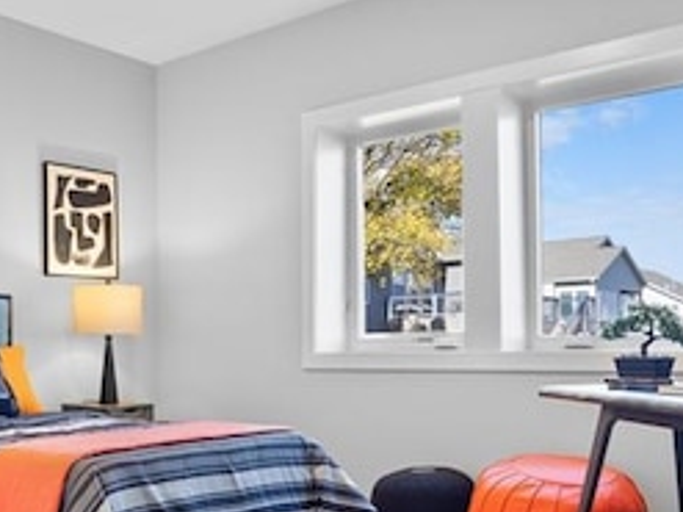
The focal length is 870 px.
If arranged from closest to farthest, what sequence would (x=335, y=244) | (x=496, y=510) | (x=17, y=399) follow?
(x=496, y=510), (x=17, y=399), (x=335, y=244)

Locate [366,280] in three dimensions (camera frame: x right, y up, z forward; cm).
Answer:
(13, -15, 474)

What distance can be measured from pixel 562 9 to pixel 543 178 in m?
0.75

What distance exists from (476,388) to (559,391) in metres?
1.38

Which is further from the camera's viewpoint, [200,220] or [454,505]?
[200,220]

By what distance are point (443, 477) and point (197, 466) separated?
136 cm

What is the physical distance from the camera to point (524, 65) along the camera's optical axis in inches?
156

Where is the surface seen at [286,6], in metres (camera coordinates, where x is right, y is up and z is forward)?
(-0.29, 1.27, 4.65)

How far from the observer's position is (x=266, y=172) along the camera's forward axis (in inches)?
193

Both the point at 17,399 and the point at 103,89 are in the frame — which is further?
the point at 103,89

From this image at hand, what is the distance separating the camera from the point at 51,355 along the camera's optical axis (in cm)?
475

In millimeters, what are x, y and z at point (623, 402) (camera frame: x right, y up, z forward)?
(767, -404, 2361)

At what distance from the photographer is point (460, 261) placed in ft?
14.4

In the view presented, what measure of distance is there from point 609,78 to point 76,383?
319cm

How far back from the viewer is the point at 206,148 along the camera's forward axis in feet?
17.1

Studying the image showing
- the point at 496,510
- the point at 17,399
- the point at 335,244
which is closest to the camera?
the point at 496,510

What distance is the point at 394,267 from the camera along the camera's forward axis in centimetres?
464

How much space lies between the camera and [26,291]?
466cm

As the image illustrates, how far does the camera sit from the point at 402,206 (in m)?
4.68

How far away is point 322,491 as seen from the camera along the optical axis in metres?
3.04

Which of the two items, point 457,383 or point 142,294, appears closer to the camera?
point 457,383

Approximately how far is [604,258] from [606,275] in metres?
0.08

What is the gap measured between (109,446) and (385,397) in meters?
1.92
